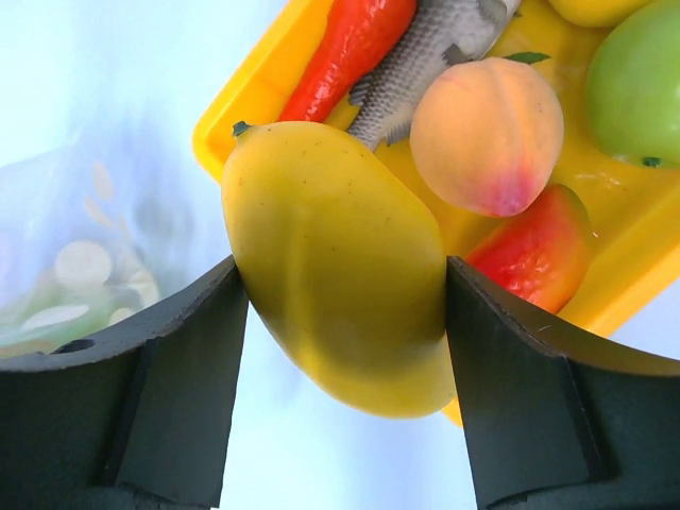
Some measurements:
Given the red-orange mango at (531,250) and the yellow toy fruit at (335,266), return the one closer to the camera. yellow toy fruit
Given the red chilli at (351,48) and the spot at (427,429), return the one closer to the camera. red chilli at (351,48)
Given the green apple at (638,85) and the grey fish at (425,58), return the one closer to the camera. green apple
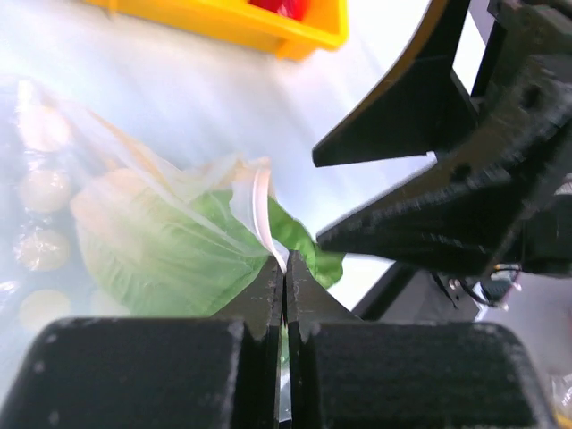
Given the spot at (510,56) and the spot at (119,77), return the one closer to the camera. spot at (510,56)
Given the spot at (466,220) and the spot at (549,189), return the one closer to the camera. spot at (549,189)
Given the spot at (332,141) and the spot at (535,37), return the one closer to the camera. spot at (535,37)
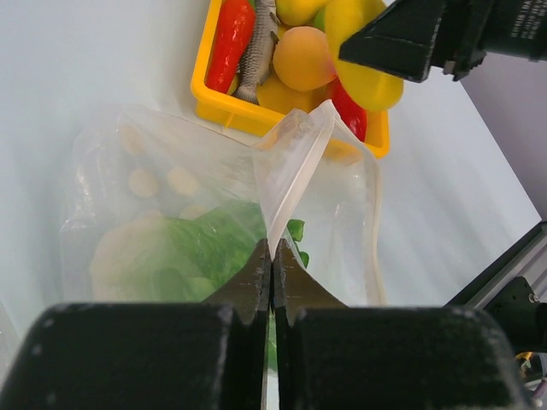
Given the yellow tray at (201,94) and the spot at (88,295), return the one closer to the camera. spot at (88,295)
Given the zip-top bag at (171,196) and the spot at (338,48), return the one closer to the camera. spot at (338,48)
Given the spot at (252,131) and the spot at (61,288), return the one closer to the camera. spot at (61,288)
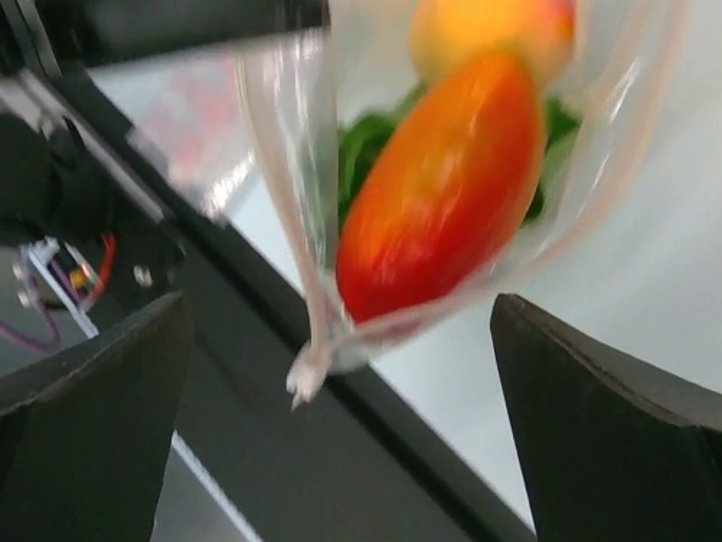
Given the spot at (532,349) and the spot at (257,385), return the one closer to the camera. spot at (532,349)
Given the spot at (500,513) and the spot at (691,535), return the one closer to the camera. spot at (691,535)
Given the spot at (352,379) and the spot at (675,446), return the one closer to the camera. spot at (675,446)
